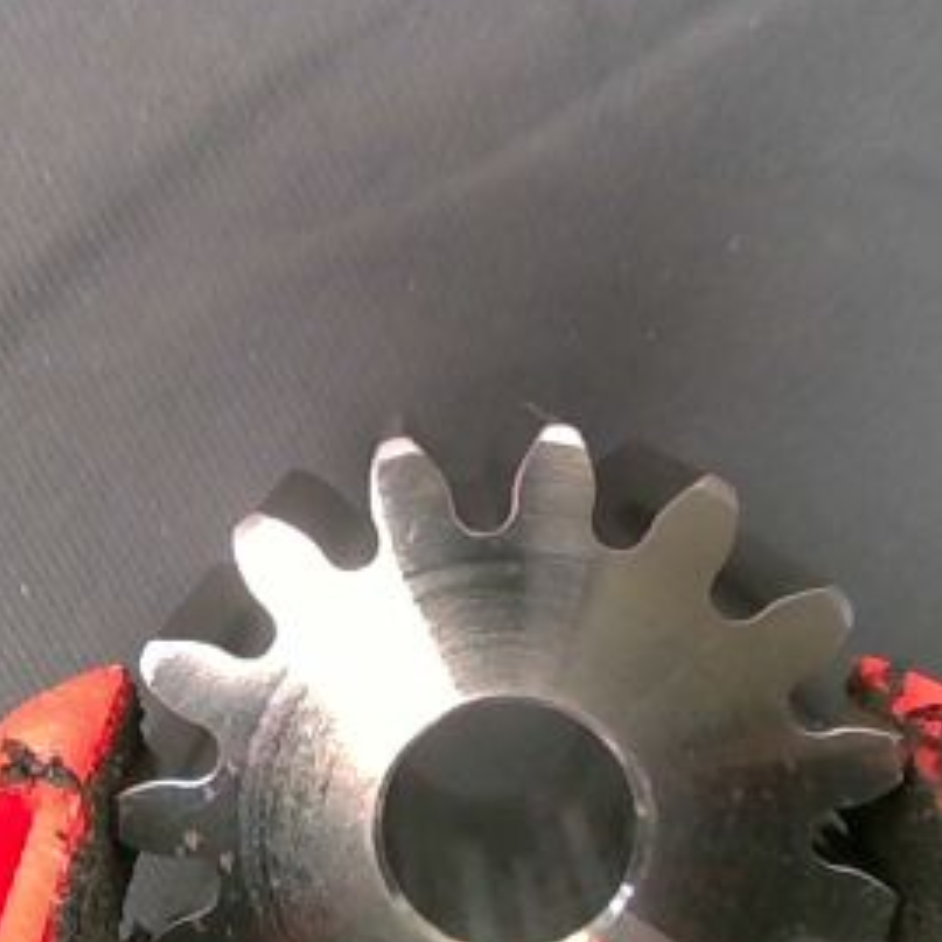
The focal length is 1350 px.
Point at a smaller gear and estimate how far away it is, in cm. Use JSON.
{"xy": [506, 838], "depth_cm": 8.2}
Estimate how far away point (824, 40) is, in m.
0.130
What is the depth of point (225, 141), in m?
0.129
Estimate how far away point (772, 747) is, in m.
0.080
